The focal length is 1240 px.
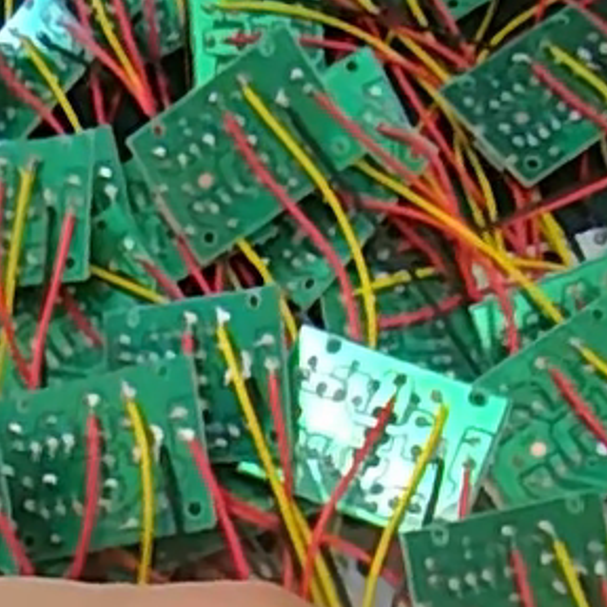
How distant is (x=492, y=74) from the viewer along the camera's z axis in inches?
9.20

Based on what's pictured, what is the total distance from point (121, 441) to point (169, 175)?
0.054m

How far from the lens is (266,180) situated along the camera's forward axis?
0.210 m

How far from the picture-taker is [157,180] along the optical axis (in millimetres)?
218

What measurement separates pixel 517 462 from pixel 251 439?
0.041m

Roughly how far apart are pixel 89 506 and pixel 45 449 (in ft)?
0.039

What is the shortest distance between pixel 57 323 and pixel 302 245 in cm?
4.4

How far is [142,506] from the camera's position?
0.182 metres

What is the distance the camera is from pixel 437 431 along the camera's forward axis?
0.185m

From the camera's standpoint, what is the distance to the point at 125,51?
0.770 ft

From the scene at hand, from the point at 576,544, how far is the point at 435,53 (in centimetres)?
10.2

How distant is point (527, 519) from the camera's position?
0.593 feet

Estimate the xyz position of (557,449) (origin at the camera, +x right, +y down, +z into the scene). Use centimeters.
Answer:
(3.9, 2.3, 19.0)

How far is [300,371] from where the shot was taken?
0.625ft

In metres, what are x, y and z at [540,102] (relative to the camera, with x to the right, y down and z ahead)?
(0.044, -0.037, 0.230)

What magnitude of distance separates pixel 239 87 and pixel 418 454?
7.1 cm

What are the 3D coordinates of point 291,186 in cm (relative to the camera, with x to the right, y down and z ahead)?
(-0.2, -2.0, 21.0)

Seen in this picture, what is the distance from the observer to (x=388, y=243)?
0.699ft
